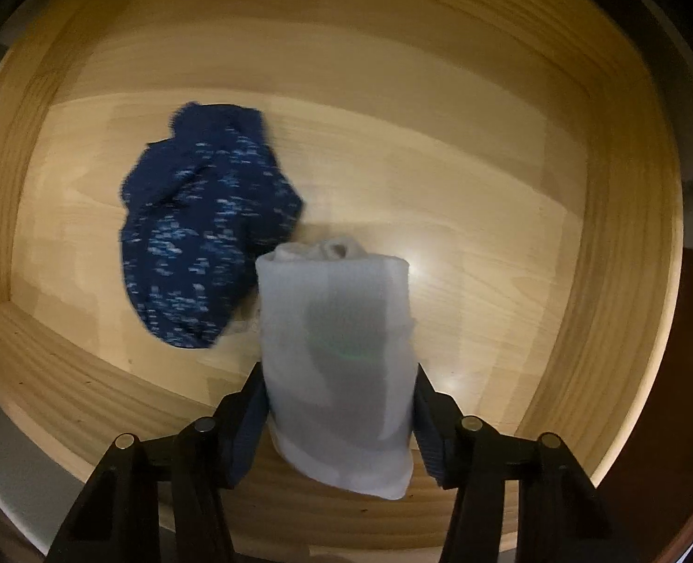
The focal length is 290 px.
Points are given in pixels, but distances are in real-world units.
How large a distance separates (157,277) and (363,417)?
0.089 meters

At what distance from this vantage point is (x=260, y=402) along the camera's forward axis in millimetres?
89

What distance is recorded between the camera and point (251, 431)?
77 millimetres

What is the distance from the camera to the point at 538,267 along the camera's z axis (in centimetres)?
14.0

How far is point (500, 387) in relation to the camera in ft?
0.490

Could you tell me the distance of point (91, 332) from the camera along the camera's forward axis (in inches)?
4.96

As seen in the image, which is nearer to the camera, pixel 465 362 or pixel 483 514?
pixel 483 514

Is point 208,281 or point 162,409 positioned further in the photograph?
point 162,409

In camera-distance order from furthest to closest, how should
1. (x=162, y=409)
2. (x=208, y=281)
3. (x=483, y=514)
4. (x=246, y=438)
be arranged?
(x=162, y=409), (x=208, y=281), (x=246, y=438), (x=483, y=514)

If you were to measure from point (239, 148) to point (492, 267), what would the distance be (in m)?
0.133

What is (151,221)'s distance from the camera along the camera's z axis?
0.306ft

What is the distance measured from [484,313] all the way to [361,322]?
9.3cm

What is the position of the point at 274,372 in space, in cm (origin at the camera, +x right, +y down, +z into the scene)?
(-2.3, 2.9, 8.8)

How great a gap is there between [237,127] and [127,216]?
62mm

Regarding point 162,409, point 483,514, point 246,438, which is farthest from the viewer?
point 162,409

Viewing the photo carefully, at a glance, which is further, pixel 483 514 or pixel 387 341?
pixel 387 341

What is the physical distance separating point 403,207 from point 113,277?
0.162 m

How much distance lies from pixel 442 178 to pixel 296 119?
7.6cm

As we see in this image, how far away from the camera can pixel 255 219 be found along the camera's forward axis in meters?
0.105

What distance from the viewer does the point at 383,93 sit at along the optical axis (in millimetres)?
121

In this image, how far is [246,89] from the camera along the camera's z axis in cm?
11.6

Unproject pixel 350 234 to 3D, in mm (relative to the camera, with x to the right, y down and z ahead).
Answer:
(2, -21, 130)

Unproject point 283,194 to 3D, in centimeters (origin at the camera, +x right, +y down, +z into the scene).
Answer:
(-2.5, -3.6, 11.1)
